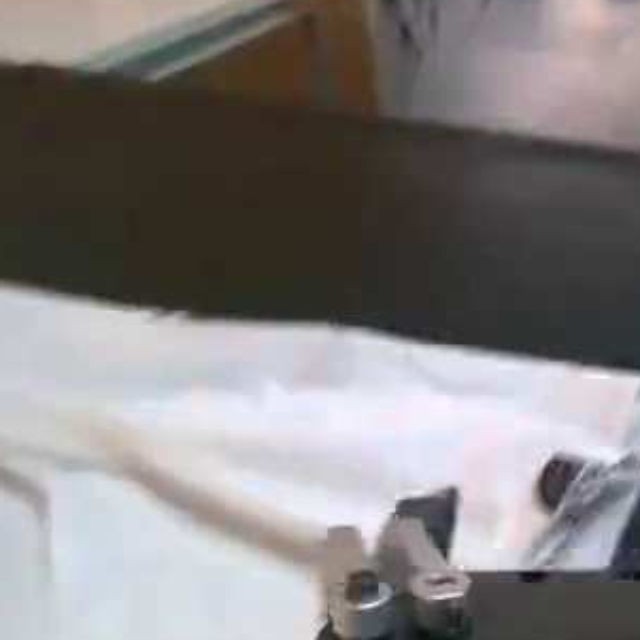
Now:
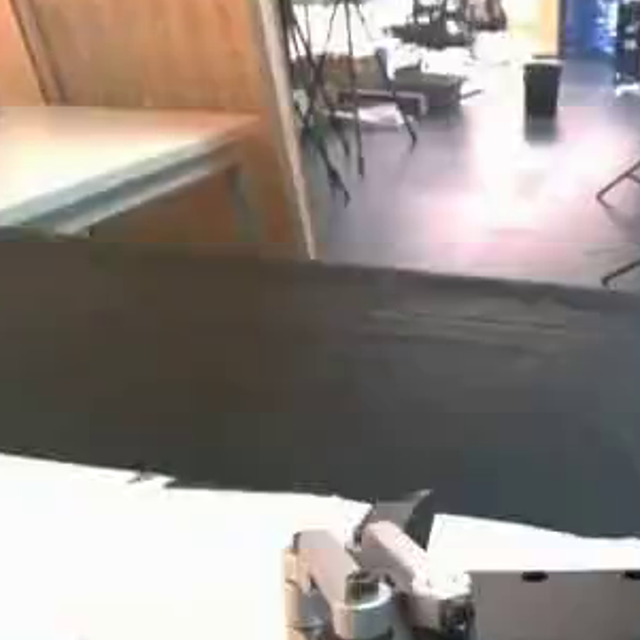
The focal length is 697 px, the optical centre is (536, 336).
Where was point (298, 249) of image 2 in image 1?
[374, 107]
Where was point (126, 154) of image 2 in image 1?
out of view
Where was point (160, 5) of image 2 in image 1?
out of view
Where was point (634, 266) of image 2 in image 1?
out of view
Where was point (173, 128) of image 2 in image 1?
out of view
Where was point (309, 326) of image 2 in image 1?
[399, 187]
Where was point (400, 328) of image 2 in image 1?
[492, 194]
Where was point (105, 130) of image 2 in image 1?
out of view
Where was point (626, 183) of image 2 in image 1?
out of view
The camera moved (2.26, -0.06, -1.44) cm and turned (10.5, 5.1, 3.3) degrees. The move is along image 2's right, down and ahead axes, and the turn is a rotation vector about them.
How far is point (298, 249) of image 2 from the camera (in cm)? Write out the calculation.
Same point in image 1: (374, 107)
Lens distortion: small
Without the rotation = (374, 107) rotated by (-10.5, -5.1, -3.3) degrees = (306, 249)
Disparity in x = 306 - 298 = 8 px, too small to triangulate
Estimated depth ≈ 119.1 cm
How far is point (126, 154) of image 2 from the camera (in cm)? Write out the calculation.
Same point in image 1: out of view, so can't triangulate
Estimated depth ≈ 99.8 cm
